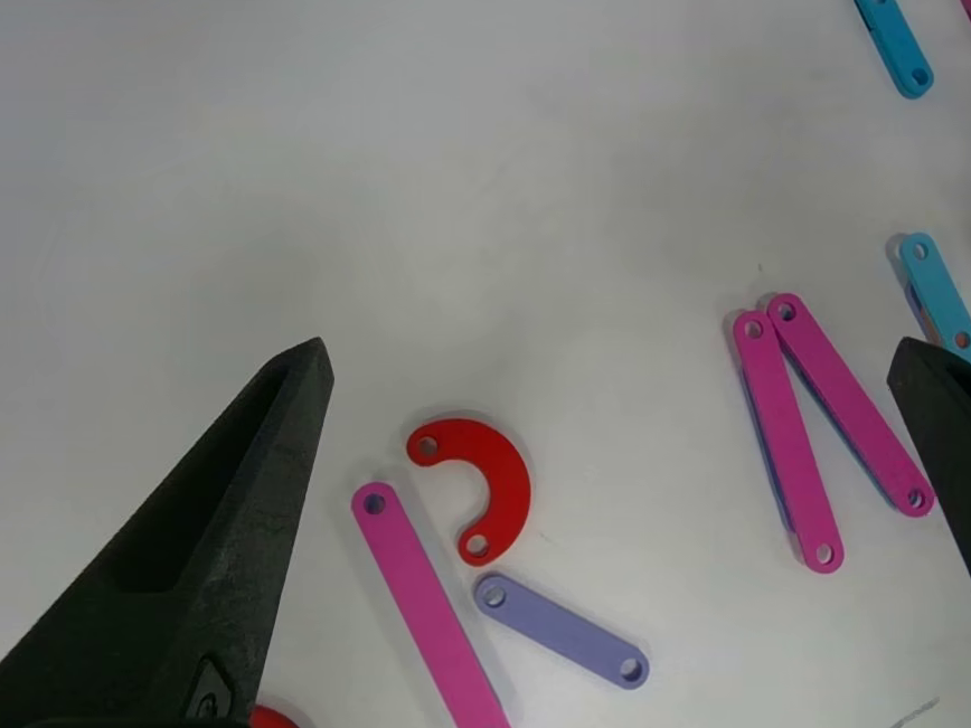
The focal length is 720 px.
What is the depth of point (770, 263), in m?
0.368
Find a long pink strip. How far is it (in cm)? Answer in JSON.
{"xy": [759, 346], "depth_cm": 35.0}
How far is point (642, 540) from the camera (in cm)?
34.0
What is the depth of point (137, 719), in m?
0.062
